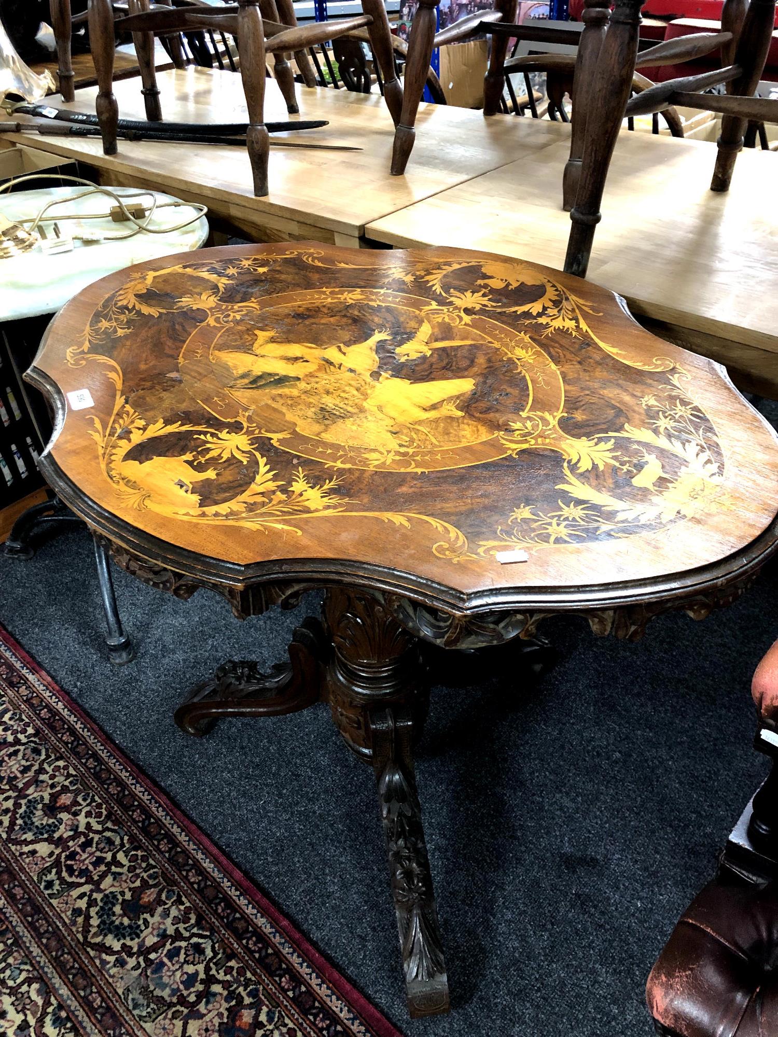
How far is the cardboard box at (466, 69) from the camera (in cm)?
451.6
